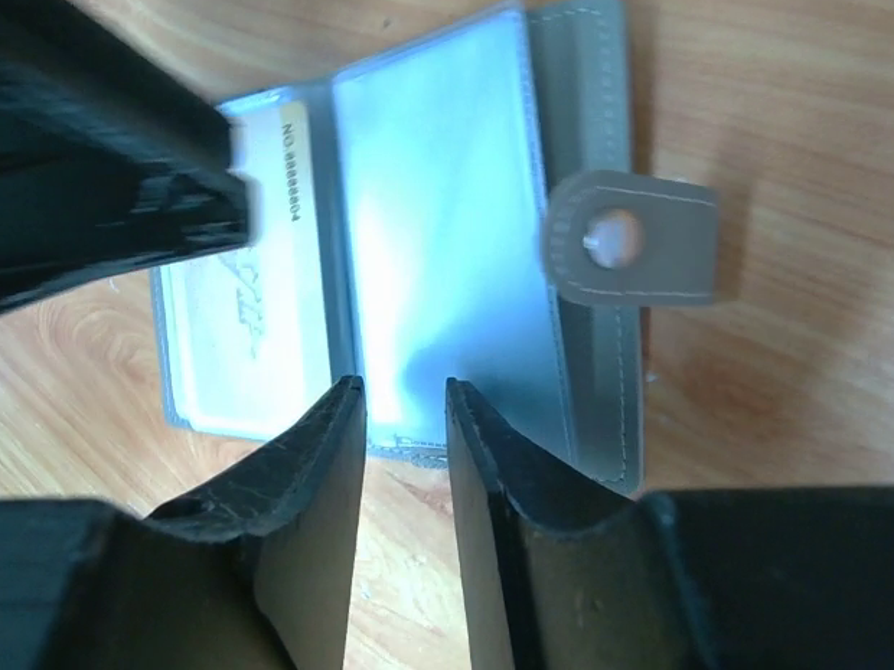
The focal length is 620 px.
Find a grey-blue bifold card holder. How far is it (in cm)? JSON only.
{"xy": [415, 280], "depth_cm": 14.9}
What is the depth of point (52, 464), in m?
0.274
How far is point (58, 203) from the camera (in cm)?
9.8
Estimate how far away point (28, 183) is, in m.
0.095
